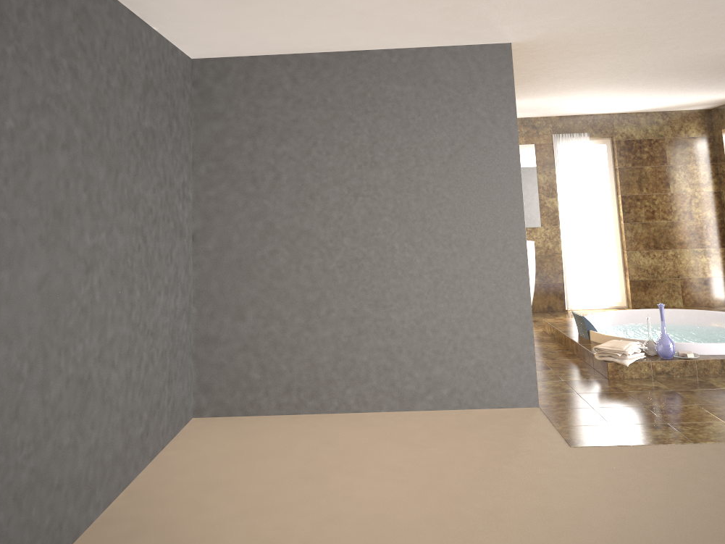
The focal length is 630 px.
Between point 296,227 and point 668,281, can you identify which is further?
point 668,281

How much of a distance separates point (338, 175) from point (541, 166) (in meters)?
4.51

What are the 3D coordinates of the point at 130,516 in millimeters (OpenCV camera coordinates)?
(-1055, 1079, 3178)

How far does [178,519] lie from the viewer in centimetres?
314

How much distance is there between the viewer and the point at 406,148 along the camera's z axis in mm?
4358

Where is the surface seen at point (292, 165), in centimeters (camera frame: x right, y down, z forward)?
(-50, -75, 440)

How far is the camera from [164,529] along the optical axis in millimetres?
3041

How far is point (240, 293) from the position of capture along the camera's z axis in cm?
450

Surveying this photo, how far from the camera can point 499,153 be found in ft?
14.2

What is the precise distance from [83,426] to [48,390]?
15.1 inches

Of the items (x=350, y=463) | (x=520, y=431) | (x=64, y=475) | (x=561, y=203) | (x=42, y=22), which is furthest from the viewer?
(x=561, y=203)

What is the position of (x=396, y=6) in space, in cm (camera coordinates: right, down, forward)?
(20, -150, 336)

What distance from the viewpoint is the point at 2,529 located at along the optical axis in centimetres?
243

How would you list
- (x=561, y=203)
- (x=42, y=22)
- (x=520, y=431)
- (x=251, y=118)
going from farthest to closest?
(x=561, y=203) > (x=251, y=118) > (x=520, y=431) > (x=42, y=22)

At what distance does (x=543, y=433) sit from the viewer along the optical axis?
13.1ft

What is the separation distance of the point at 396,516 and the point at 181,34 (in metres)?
2.92

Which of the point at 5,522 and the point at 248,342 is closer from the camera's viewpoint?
the point at 5,522

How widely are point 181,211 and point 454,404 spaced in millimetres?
2241

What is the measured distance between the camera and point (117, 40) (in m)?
3.12

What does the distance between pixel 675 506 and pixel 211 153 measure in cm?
335

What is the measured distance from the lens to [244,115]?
438cm

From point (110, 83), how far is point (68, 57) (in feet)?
1.41

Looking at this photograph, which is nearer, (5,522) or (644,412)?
(5,522)
